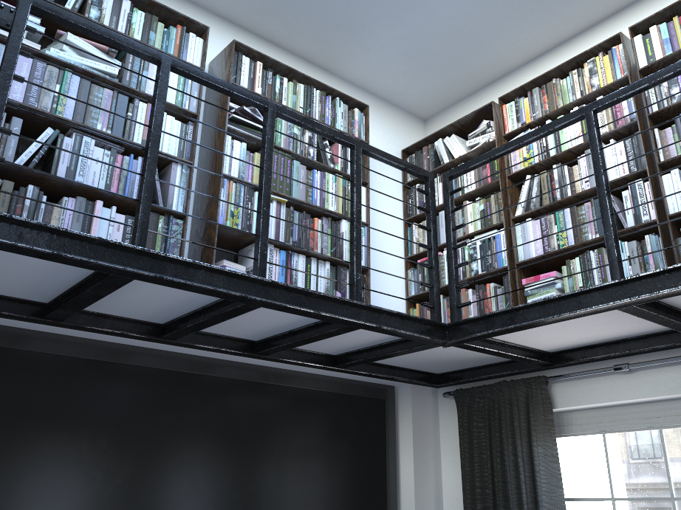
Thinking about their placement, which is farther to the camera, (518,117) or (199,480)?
(518,117)

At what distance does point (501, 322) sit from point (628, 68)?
1646mm

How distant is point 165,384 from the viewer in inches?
131

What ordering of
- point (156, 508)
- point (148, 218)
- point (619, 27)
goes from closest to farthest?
point (148, 218) < point (156, 508) < point (619, 27)

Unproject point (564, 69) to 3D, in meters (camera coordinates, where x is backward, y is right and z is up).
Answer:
(-3.89, 1.36, 1.13)

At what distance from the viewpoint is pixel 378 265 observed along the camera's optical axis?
438 centimetres

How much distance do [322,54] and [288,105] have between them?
0.74 m

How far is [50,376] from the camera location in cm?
300

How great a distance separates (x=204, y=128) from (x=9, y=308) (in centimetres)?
145

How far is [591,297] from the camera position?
2.66 metres

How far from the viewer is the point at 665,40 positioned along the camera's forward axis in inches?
133

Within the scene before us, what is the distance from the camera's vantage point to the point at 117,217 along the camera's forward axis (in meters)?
3.00

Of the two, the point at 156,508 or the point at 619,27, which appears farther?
the point at 619,27

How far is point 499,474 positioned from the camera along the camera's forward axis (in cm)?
376

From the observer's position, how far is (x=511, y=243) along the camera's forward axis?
154 inches

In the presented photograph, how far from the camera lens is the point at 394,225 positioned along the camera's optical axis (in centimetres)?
460

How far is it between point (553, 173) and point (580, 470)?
1.68 metres

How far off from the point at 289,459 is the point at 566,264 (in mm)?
1926

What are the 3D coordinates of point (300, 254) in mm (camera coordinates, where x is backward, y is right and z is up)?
(-3624, -222, 5)

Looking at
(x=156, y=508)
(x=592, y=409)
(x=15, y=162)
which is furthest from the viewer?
(x=592, y=409)

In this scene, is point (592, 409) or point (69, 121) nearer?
point (69, 121)

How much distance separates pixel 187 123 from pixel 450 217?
4.76 ft

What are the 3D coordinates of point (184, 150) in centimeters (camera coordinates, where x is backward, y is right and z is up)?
(-332, -79, 53)
